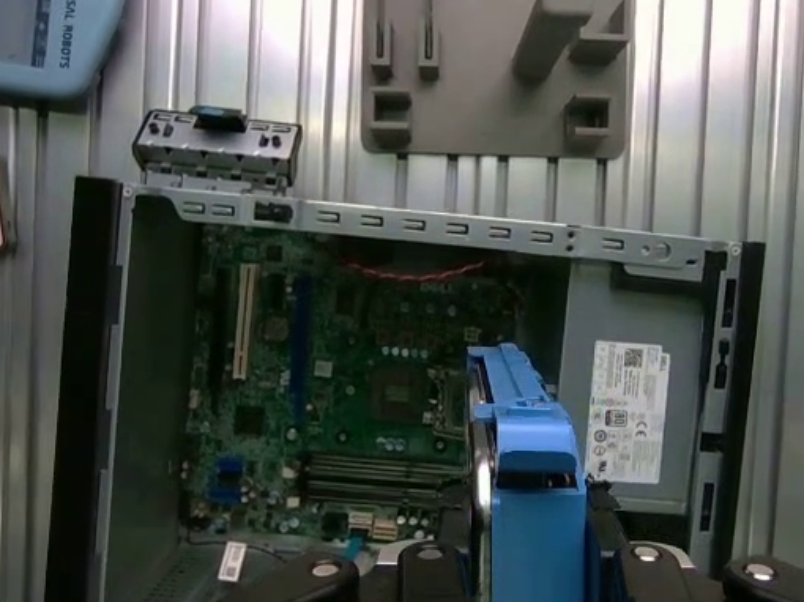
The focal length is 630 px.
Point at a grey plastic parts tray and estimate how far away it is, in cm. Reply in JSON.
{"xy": [500, 3], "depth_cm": 48.8}
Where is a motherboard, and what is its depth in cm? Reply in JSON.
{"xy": [325, 432], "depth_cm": 48.2}
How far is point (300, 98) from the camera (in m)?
0.491
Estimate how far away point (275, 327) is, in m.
0.473
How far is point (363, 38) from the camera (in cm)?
48.5
